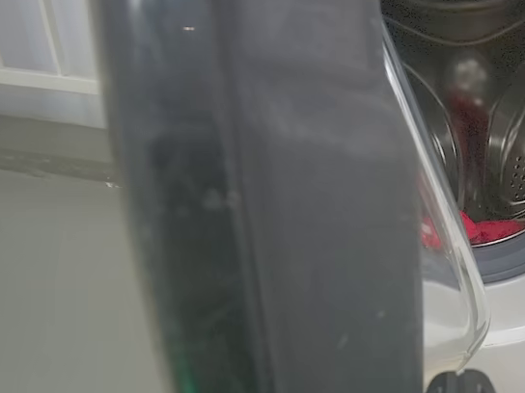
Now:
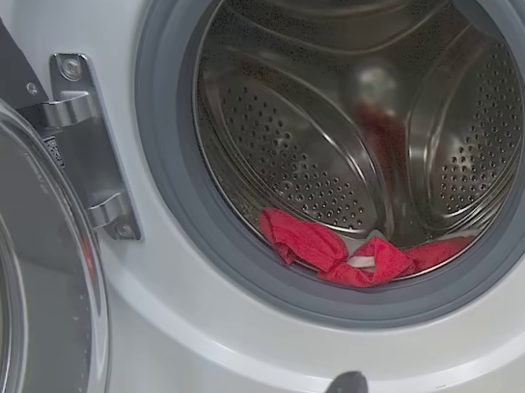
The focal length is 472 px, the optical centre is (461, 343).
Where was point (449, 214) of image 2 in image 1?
[516, 202]
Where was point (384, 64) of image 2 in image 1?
[479, 57]
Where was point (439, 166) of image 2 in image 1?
[514, 156]
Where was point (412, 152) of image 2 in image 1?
[492, 140]
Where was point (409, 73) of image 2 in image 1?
[500, 68]
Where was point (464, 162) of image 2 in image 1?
out of view
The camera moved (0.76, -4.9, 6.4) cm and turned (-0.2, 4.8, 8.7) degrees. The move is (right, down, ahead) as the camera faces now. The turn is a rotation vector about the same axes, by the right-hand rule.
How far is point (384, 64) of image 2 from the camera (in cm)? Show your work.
Match in image 1: (479, 57)
Lens distortion: too large to triangulate
Estimated depth ≈ 64.1 cm
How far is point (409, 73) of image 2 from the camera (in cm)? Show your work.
Match in image 1: (500, 68)
Lens distortion: too large to triangulate
Estimated depth ≈ 65.6 cm
